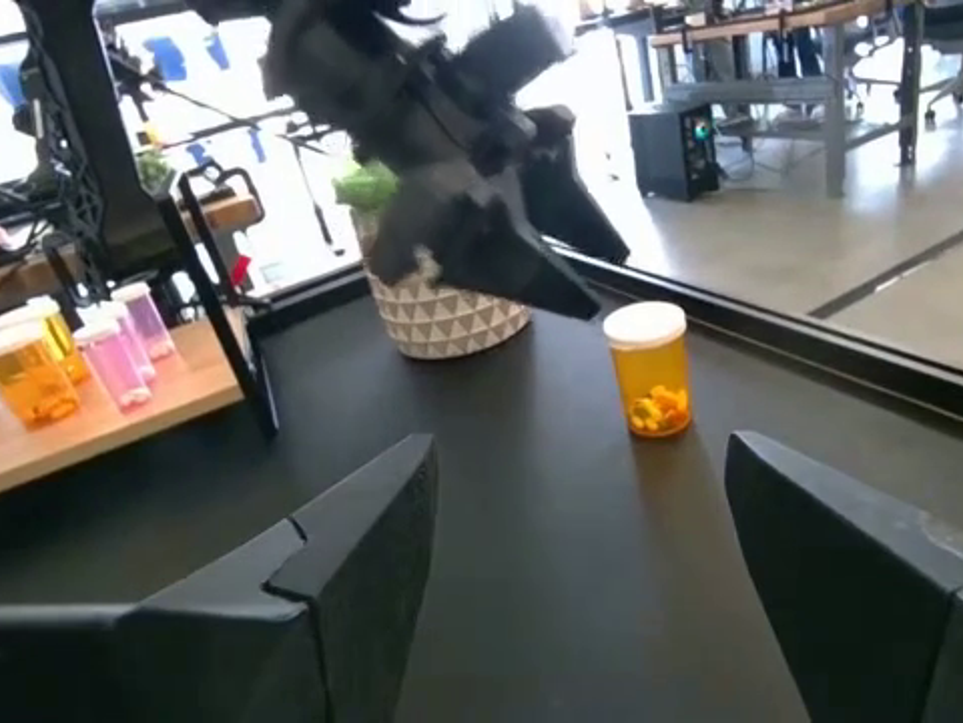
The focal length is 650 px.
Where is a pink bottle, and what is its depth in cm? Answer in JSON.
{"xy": [101, 340], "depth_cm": 44.7}
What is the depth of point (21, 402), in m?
0.457
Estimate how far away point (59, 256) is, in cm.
144.0
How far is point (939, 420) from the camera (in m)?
0.333
